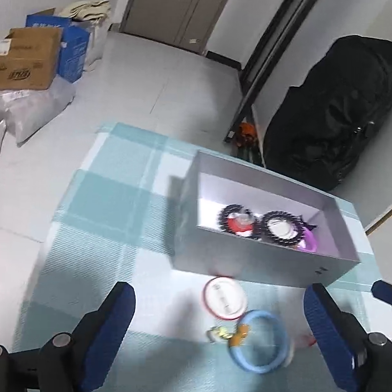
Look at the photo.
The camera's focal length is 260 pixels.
In three-dimensional space, how far apart are the teal checked cloth at <102, 229> and the black bag at <340, 108> (mm)? No need to be exact. roughly 487 mm
Based on this photo, what's the distance between the grey open box at <261, 259> and the surface at <378, 239> (mm)? No need to be exact. roughly 481 mm
whats closer to the camera the black bag at <340, 108> or the grey open box at <261, 259> the grey open box
